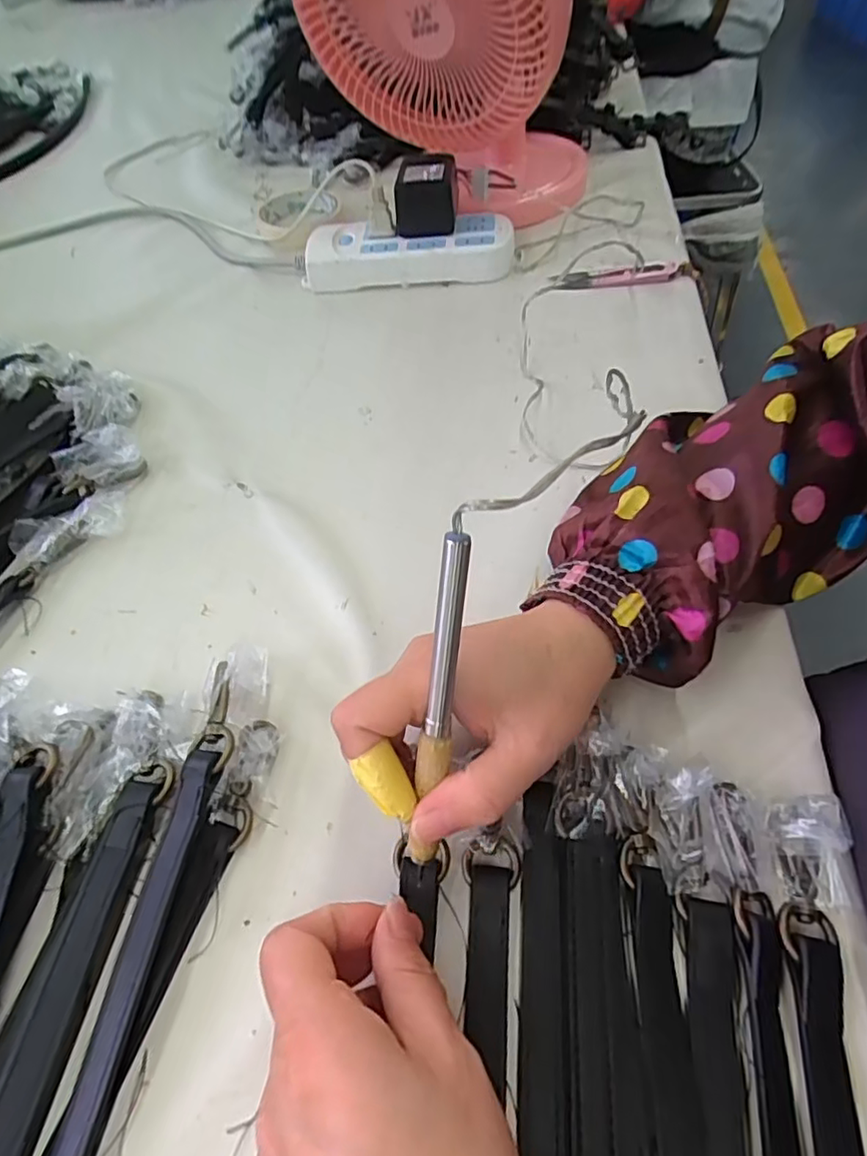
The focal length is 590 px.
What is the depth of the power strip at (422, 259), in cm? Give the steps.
Endpoints: (304, 260), (515, 246)
True span ≈ 19.3 cm
Span in pixels = √((515 − 304)² + (260 − 246)²) = 211 px
Depth = focal length × true span ÷ span in pixels = 590 × 19.3 ÷ 211 = 54.0 cm
